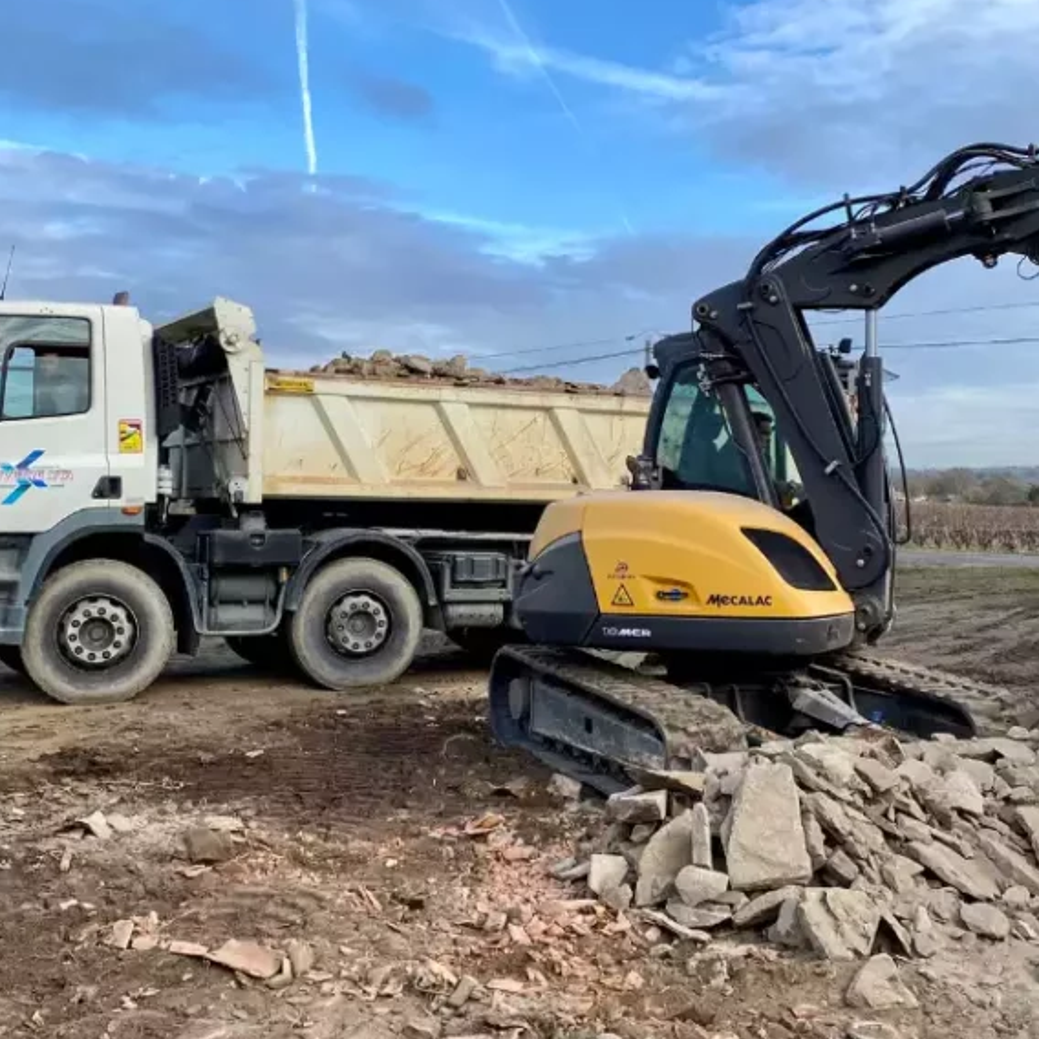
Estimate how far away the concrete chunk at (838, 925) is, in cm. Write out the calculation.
Edge pixels: (798, 920), (880, 920)
Physical size ≈ 28.7 cm
Size in pixels = 880 − 798 = 82 px
Focal length ≈ 1400 px
Distance = focal length × physical size / size in pixels = 1400 × 28.7 / 82 = 490.0 cm
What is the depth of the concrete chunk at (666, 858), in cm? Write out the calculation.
Edge pixels: (692, 816), (634, 902)
Physical size ≈ 40.6 cm
Size in pixels = √((692 − 634)² + (902 − 816)²) = 104 px
Distance = focal length × physical size / size in pixels = 1400 × 40.6 / 104 = 546.5 cm
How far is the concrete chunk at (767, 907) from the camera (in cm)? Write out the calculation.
Edge pixels: (740, 929), (791, 884)
Physical size ≈ 24.6 cm
Size in pixels = √((791 − 740)² + (929 − 884)²) = 68 px
Distance = focal length × physical size / size in pixels = 1400 × 24.6 / 68 = 506.5 cm
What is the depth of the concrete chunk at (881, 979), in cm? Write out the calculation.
Edge pixels: (845, 1000), (918, 1000)
Physical size ≈ 23.7 cm
Size in pixels = 918 − 845 = 73 px
Distance = focal length × physical size / size in pixels = 1400 × 23.7 / 73 = 454.5 cm
